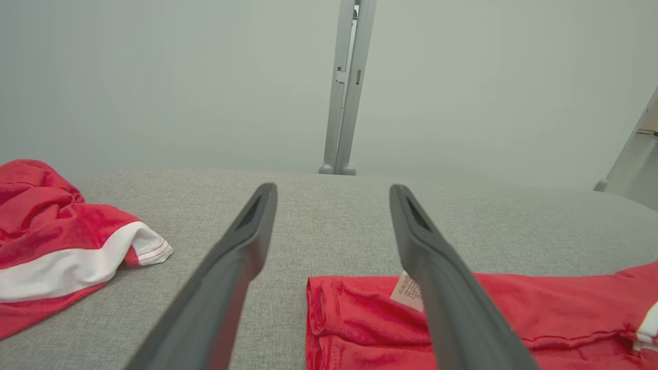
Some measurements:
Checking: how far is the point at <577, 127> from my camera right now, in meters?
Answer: Roughly 0.863 m.
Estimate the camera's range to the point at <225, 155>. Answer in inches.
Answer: Estimated at 29.3 in.
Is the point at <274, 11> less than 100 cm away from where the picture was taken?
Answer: Yep.
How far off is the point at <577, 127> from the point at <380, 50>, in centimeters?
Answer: Estimated: 68.8 cm.
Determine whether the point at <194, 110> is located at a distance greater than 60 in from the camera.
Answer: Nope.
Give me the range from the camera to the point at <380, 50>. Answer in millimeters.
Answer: 672 mm from the camera.
